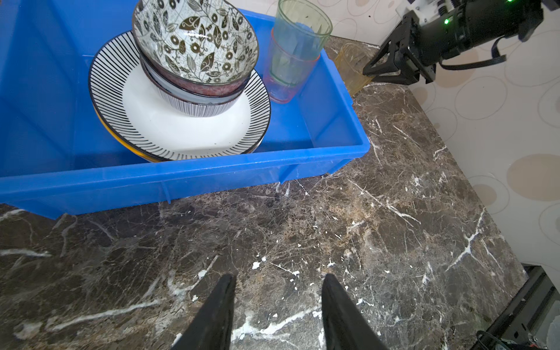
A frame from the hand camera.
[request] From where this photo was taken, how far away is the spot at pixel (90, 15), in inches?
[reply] 9.5 inches
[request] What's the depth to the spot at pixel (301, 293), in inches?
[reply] 10.1 inches
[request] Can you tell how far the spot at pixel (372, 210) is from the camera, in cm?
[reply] 35.8 centimeters
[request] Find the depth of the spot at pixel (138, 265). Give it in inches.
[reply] 8.2 inches
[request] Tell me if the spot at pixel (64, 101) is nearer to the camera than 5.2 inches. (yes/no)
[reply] no
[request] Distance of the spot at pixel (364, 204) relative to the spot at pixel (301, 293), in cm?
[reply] 18.8 centimeters
